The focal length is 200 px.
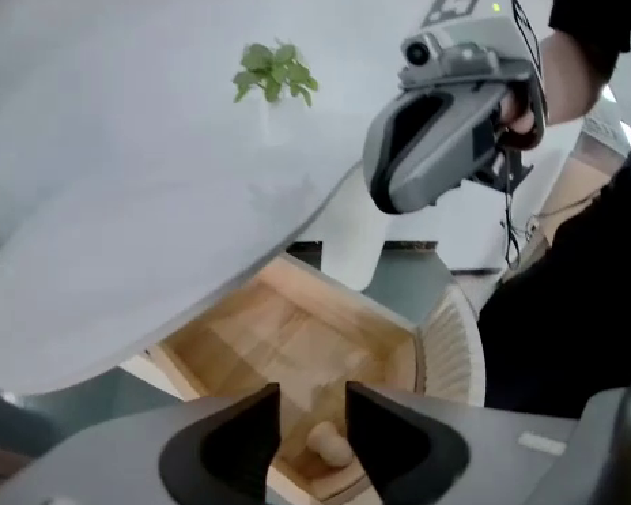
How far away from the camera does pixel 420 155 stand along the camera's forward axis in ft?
0.26

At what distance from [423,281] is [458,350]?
48.81 inches

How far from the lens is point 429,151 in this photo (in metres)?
0.07

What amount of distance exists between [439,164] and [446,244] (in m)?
1.61

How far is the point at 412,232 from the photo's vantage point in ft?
4.34

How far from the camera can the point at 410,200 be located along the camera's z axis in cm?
8.8

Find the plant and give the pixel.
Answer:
(278, 72)

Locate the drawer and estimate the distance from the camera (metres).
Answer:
(291, 347), 0.285 metres

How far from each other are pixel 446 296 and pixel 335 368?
7.08 inches

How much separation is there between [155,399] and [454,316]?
111.4 cm

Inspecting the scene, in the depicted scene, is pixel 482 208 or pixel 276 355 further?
pixel 482 208

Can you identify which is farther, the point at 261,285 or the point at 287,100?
the point at 261,285

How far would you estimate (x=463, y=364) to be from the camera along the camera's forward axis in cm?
12.8

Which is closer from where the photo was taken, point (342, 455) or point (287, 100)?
point (342, 455)

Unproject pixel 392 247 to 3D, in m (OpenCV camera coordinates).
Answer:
(0.540, -0.047, 1.405)

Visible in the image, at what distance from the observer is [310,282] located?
296 mm

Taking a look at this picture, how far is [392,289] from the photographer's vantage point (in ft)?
3.82

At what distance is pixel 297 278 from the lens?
312mm

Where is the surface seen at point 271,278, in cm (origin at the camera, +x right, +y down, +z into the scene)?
(-7.8, 4.5, 35.5)
